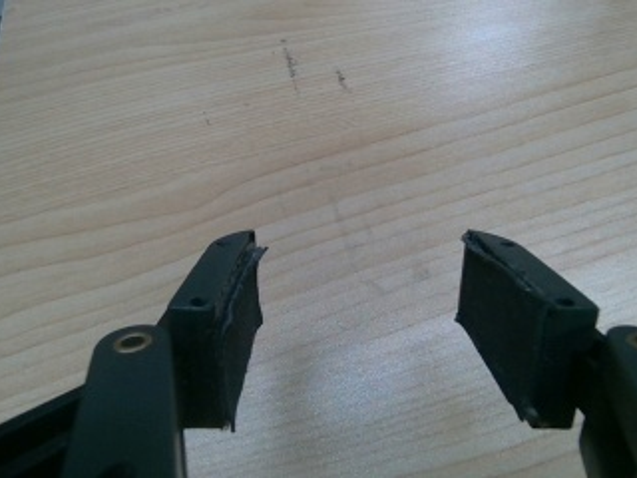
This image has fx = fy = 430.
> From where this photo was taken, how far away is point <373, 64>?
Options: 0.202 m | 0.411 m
0.202 m
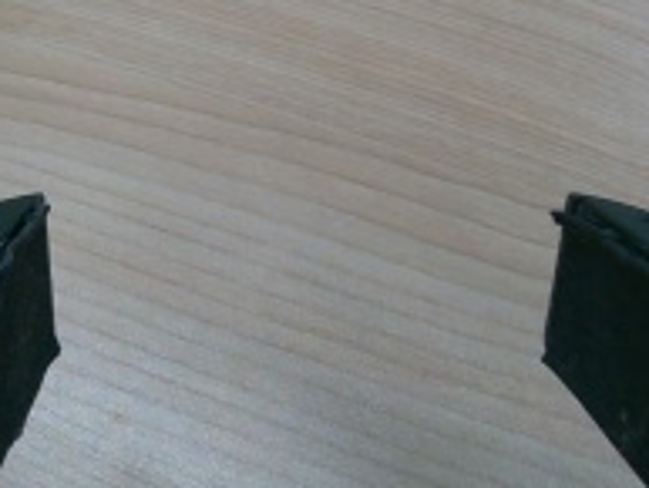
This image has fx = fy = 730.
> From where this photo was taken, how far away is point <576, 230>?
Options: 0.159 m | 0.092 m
0.092 m
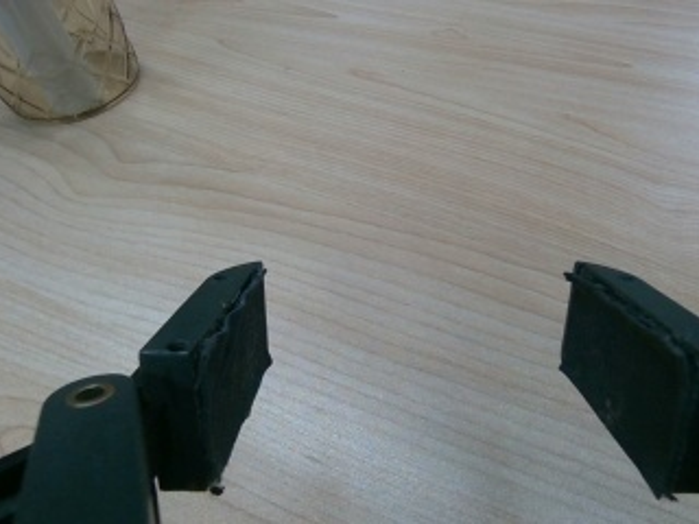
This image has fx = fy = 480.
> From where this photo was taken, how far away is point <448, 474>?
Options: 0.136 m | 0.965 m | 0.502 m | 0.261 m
0.136 m
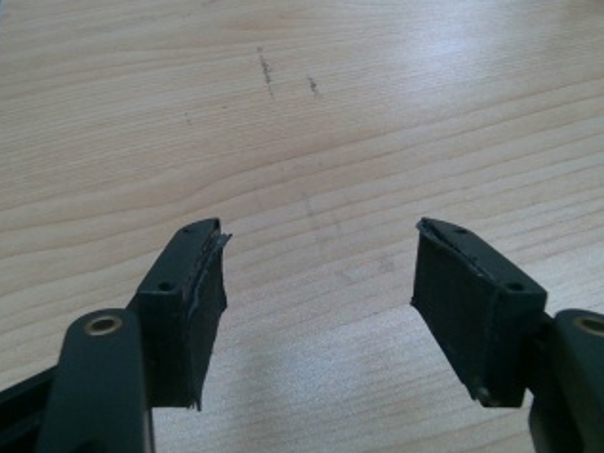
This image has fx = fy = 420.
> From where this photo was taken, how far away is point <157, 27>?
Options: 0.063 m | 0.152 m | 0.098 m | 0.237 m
0.237 m
